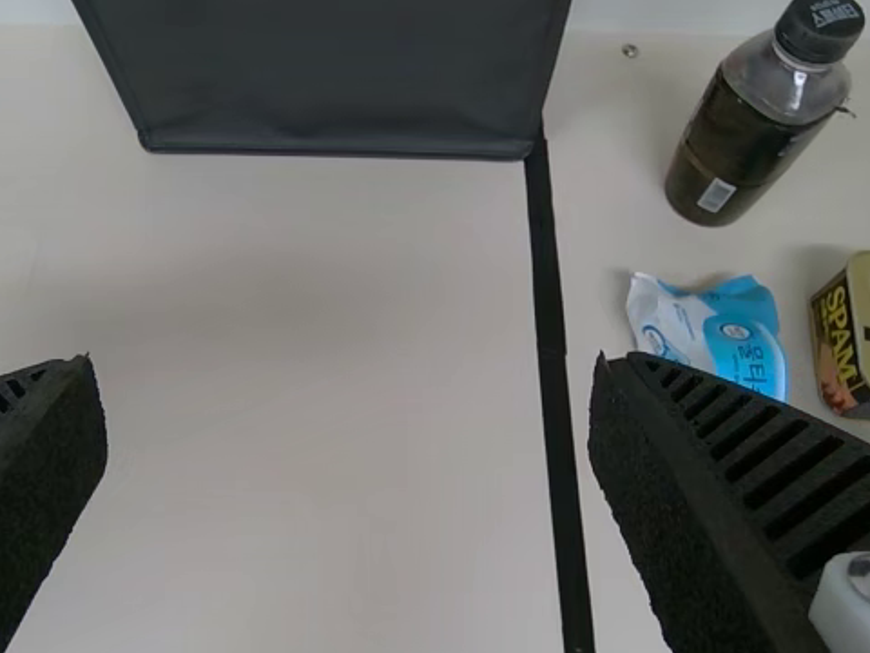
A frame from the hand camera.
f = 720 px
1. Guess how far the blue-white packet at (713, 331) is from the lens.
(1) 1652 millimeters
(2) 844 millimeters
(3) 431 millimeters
(3)
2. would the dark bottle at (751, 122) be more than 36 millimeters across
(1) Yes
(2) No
(1)
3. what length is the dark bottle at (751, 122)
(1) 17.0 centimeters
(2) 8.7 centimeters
(1)
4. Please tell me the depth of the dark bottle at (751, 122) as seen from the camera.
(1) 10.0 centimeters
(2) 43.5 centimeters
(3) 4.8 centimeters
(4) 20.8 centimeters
(2)
